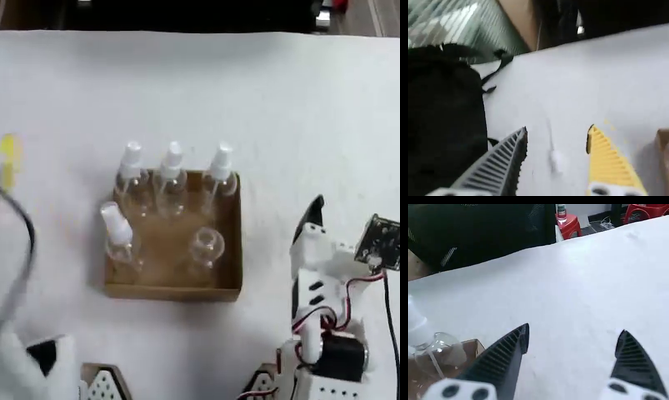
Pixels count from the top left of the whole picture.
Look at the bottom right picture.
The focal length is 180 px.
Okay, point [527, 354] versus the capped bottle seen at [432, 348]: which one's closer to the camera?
Going with the capped bottle seen at [432, 348].

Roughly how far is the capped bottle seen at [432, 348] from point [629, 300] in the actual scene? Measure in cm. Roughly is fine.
~28 centimeters

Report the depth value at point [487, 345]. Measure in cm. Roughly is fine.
Roughly 28 centimeters from the viewpoint.

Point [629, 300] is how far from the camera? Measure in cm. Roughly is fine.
I'd estimate 30 centimeters.

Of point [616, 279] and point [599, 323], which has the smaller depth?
That's point [599, 323].

